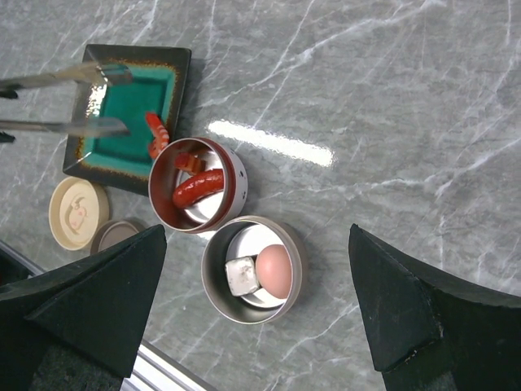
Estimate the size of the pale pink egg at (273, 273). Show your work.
Real span ≈ 5.4 cm
Edges: (273, 244), (273, 296)
Span in pixels = 296 − 244 = 52 px
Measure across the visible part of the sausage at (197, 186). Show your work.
Real span ≈ 2.8 cm
Edges: (193, 177), (203, 197)
Span in pixels = √((203 − 193)² + (197 − 177)²) = 22 px
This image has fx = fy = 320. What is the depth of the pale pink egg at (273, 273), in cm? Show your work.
Distance from the camera = focal length × real span / span in pixels = 320 × 5.4 / 52 = 33.2 cm
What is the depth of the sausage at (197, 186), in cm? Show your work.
Distance from the camera = focal length × real span / span in pixels = 320 × 2.8 / 22 = 40.7 cm
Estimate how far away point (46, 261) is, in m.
0.549
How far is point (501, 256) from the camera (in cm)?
29.8
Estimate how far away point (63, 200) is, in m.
0.527
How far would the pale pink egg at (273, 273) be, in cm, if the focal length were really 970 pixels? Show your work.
Distance from the camera = focal length × real span / span in pixels = 970 × 5.4 / 52 = 100.7 cm
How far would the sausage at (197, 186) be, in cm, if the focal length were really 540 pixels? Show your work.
Distance from the camera = focal length × real span / span in pixels = 540 × 2.8 / 22 = 68.7 cm
